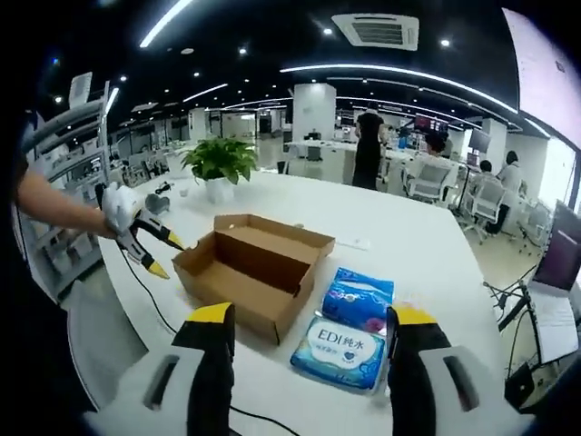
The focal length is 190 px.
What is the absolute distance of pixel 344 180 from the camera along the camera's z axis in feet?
11.132

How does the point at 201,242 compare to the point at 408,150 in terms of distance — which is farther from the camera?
the point at 408,150

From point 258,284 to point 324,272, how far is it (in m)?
0.172

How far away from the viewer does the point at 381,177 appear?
299.6 cm

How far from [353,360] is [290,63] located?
476.4 centimetres

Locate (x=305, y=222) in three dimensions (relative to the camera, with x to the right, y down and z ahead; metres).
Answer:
(-0.001, 0.002, 0.721)

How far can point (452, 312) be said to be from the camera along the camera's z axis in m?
0.333

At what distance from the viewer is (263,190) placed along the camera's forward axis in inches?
40.17

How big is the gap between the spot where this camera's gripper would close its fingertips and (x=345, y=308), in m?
0.247

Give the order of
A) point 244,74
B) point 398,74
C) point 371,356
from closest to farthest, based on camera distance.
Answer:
point 371,356, point 398,74, point 244,74

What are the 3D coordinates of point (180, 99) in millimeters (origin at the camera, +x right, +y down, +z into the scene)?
(-4146, -4038, 4318)

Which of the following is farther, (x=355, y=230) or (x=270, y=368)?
(x=355, y=230)

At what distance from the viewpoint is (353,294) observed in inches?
13.58

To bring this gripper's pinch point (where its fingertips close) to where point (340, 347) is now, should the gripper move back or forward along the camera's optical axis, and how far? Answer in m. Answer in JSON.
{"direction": "forward", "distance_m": 0.120}

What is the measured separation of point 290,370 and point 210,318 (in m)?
0.270

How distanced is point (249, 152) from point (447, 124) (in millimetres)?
3278

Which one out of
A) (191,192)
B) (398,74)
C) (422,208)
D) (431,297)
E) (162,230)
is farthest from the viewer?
(398,74)

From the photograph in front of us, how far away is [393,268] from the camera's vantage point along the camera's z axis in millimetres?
496

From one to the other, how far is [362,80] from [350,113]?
1.499 m

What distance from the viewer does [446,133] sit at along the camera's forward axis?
230.5 centimetres

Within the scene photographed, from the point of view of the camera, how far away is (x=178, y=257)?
372 millimetres

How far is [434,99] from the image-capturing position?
404.4 centimetres

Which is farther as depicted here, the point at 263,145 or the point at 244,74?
the point at 263,145

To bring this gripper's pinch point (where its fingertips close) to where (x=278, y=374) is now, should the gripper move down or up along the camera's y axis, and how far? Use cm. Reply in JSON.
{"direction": "down", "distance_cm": 20.5}

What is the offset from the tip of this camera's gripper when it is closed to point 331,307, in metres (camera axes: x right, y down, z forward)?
(0.040, 0.114, 0.222)

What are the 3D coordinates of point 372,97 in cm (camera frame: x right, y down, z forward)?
(224.0, -415.5, 514.8)

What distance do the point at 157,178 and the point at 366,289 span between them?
190.1cm
